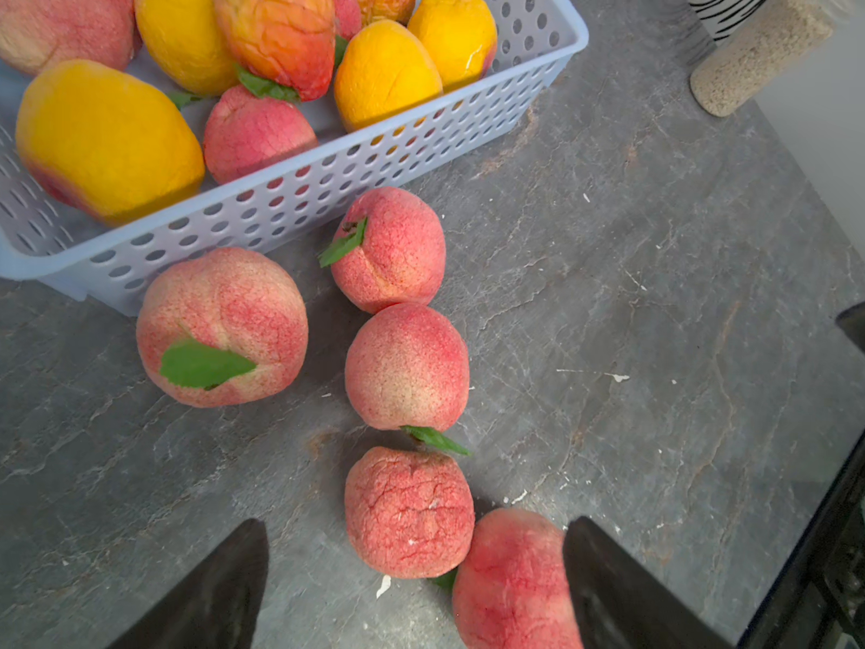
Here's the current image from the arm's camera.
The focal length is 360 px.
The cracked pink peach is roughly 66 millimeters across.
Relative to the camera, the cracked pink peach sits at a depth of 171 millimeters.
